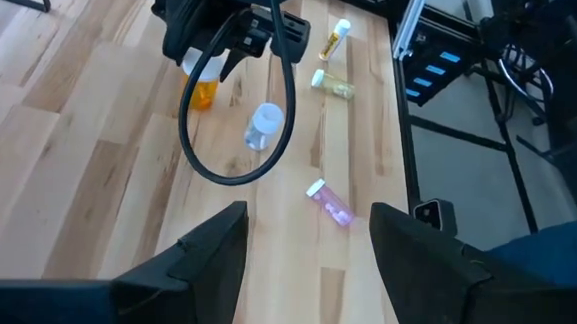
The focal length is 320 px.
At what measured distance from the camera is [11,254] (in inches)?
10.96

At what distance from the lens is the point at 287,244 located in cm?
37.1

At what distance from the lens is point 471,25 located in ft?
2.32

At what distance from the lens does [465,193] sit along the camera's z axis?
165.1 cm

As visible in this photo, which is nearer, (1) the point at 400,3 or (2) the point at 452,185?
(1) the point at 400,3

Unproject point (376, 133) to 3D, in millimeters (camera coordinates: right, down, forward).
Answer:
(135, -44, 497)

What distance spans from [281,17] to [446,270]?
0.767 feet

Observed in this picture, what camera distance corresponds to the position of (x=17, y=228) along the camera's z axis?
0.29 meters

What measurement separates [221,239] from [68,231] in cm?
29.9

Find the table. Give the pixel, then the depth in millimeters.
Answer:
(114,179), 336 millimeters

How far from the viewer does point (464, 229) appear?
1.54m

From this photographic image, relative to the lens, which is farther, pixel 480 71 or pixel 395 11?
pixel 480 71

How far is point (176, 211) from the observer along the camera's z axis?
0.34m

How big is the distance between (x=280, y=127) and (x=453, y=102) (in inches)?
72.20

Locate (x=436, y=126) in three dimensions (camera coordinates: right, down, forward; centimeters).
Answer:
(82.1, -19.7, 179.7)

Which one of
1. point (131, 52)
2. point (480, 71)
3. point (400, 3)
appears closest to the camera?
point (131, 52)

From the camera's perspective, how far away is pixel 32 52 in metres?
0.37

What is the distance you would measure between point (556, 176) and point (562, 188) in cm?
8.0
